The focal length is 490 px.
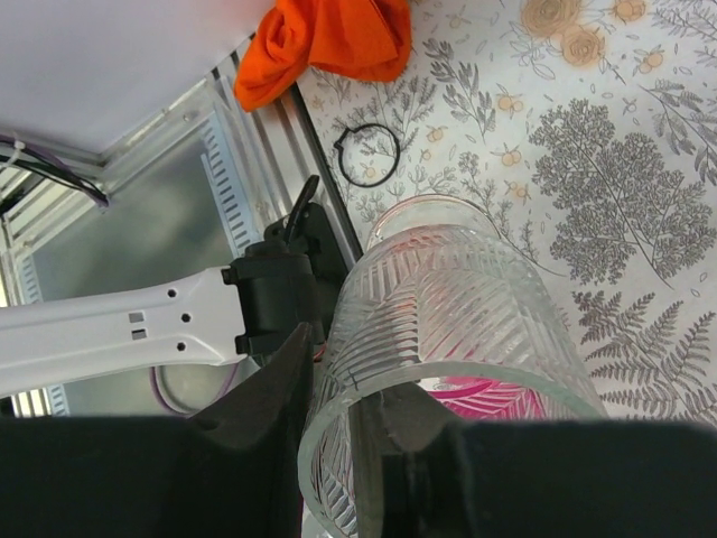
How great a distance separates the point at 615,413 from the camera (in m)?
0.368

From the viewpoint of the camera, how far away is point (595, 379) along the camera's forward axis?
37.4cm

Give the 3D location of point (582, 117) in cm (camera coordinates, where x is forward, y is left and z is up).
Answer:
(38.6, -17.4, 11.8)

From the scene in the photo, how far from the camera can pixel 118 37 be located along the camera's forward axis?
18.14 inches

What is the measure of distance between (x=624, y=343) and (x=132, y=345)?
0.344 meters

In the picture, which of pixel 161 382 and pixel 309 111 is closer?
pixel 309 111

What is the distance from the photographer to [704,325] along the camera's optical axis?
0.348 meters

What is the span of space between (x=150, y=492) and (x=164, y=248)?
1.912ft

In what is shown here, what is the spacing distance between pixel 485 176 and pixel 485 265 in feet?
1.021

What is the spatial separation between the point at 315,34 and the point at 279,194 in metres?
0.155

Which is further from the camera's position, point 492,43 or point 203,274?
point 492,43

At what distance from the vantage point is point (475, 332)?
0.100m

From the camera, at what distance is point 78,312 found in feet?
0.890

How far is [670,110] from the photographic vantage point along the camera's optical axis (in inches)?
14.26

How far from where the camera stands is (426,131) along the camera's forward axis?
43.8 centimetres

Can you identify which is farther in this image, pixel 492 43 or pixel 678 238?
pixel 492 43

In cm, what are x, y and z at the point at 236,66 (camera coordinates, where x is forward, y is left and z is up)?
(53.7, 13.7, 22.7)

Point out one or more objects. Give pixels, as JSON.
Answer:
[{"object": "ribbed wine glass", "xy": [449, 325]}]
